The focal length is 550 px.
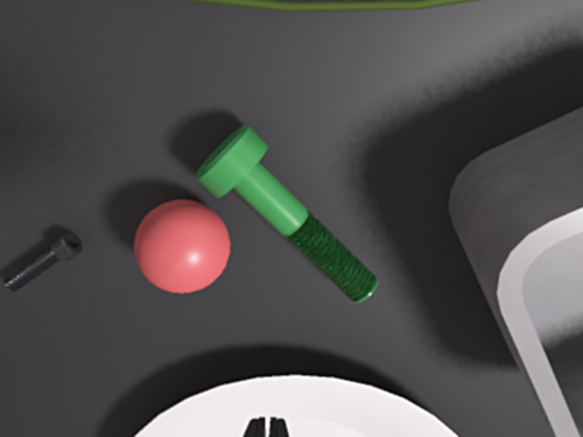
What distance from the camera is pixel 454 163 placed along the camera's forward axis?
9.39 inches

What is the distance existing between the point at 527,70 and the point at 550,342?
13.7 cm

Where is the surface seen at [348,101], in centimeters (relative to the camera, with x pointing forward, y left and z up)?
(23.0, -2.4, 4.9)

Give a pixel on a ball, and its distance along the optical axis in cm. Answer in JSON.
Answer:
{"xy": [182, 246], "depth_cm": 21.9}

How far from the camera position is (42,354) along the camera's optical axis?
29.0 centimetres

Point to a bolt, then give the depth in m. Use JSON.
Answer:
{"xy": [282, 210], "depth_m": 0.227}

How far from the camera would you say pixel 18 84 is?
0.234 meters

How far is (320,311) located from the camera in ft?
0.893

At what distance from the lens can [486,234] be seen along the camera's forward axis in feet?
0.636

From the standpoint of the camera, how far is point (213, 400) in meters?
0.271

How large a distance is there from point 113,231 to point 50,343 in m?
0.076

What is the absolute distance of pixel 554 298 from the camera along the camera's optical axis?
0.853ft

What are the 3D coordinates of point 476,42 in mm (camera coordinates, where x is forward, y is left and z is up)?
(218, -74, 71)

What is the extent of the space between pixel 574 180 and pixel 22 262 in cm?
24.2

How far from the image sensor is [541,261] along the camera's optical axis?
25.2cm
